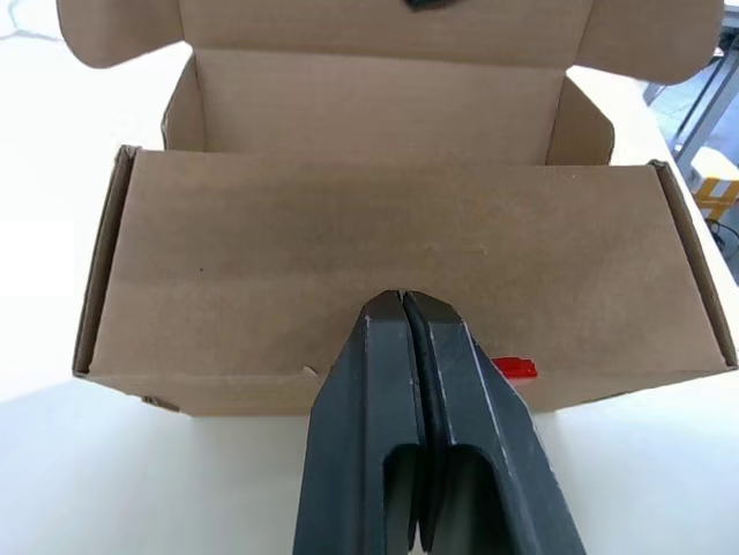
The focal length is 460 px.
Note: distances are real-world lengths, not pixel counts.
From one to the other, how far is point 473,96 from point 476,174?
4.69 inches

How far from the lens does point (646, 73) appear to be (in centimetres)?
18.5

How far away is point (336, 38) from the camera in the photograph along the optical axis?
0.202 metres

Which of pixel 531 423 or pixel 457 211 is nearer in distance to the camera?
pixel 531 423

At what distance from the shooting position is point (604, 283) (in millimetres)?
109

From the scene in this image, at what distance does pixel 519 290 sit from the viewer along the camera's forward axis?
0.354ft

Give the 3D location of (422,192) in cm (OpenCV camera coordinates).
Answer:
(1.4, -2.2, 11.5)

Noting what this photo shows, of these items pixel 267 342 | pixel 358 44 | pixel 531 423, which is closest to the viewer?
pixel 531 423

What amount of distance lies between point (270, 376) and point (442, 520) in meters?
0.048

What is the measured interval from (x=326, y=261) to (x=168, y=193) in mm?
43

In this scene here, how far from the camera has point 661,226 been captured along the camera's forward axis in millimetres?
119

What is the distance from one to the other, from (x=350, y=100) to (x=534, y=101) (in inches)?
3.62

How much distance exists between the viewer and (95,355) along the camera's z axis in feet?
0.316

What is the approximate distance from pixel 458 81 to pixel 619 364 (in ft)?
0.531

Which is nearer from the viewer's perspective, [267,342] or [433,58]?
[267,342]

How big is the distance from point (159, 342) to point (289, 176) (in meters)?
0.050

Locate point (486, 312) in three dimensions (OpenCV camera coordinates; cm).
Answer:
(2.8, 0.8, 10.7)

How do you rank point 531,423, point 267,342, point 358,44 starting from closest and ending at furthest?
point 531,423, point 267,342, point 358,44

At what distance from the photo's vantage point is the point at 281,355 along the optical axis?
97 millimetres

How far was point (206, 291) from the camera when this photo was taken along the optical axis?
0.102m

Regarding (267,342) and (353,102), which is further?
(353,102)

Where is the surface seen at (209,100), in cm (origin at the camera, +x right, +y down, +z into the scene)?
(-7.3, -8.3, 20.7)

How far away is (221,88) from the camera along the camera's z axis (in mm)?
204
